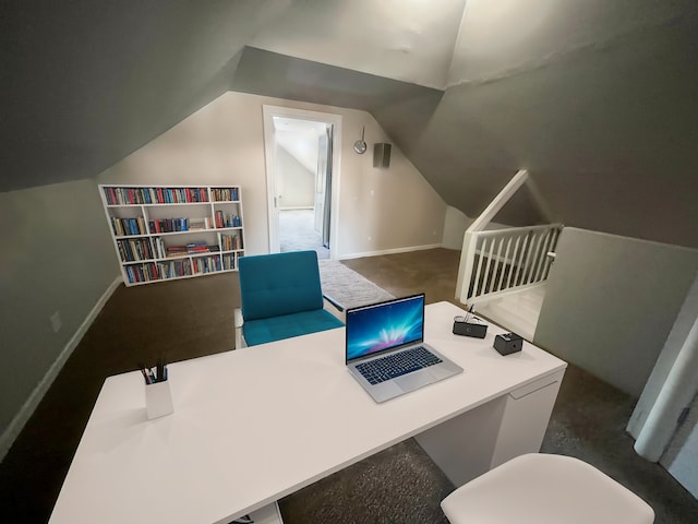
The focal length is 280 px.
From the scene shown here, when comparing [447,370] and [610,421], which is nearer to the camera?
[447,370]

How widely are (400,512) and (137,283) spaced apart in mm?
3602

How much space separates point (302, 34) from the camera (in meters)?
2.04

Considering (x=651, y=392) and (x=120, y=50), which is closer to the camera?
(x=120, y=50)

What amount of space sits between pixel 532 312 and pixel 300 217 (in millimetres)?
5891

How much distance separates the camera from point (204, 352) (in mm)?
2188

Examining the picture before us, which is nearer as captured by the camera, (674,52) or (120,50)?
(120,50)

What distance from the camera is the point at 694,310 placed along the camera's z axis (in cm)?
142

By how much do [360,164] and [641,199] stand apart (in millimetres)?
3127

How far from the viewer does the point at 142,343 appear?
2.27 metres

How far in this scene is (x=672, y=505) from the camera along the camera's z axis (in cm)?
129

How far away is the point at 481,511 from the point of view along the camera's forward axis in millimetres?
777

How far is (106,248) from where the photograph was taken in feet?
10.1

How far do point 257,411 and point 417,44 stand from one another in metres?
2.78

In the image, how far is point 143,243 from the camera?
3.26 metres

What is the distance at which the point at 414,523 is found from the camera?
119 cm

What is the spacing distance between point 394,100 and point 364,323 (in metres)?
3.14

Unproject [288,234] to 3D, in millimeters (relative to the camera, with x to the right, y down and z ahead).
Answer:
(-1291, -593, 5883)

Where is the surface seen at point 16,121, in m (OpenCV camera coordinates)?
(-1.22, -0.52, 1.02)

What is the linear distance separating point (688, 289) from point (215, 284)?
4044 millimetres

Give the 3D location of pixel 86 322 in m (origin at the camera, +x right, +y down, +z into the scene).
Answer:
(-2.34, 0.54, 2.46)

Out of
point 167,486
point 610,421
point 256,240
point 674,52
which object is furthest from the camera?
point 256,240

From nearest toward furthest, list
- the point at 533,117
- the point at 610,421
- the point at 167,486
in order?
the point at 167,486 → the point at 610,421 → the point at 533,117
